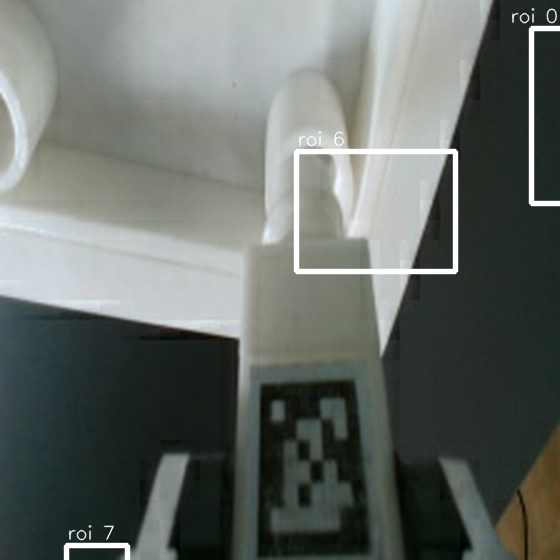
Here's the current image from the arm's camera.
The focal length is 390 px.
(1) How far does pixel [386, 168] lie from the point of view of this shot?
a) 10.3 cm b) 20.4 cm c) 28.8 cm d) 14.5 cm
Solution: d)
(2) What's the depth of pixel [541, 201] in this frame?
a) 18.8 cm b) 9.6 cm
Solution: a)
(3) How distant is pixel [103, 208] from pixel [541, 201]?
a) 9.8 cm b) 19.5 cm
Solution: b)
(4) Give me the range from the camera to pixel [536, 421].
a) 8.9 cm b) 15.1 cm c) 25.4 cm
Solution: c)
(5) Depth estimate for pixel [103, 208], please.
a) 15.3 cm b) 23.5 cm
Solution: a)
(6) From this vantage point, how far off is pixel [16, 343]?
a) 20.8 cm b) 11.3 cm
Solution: a)
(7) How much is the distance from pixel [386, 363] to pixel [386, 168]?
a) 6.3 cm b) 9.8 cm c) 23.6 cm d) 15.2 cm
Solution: b)
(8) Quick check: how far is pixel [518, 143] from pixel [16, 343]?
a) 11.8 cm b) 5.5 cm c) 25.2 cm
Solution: c)
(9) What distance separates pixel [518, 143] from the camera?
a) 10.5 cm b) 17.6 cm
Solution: b)
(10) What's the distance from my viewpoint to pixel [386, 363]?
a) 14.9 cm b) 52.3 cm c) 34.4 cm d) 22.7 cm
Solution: d)
